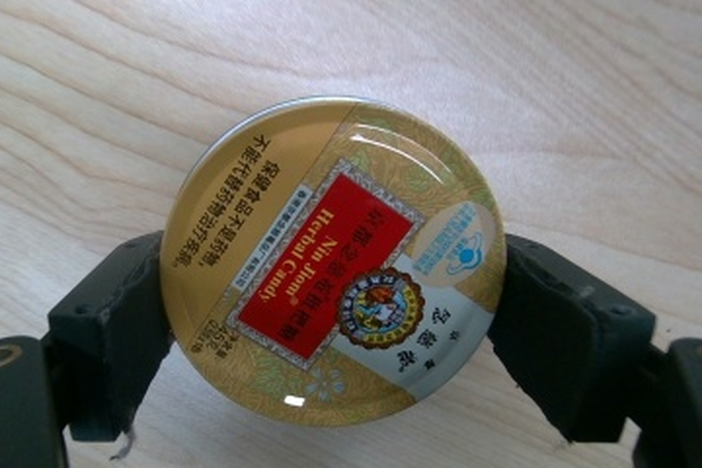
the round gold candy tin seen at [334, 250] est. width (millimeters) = 66
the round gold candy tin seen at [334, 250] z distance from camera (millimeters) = 79
